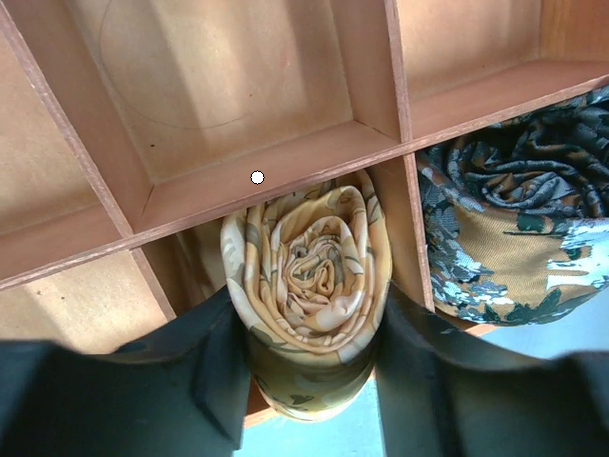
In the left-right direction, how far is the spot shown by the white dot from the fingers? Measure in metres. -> Left by 0.018 meters.
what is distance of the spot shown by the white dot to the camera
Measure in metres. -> Roughly 0.118 meters.
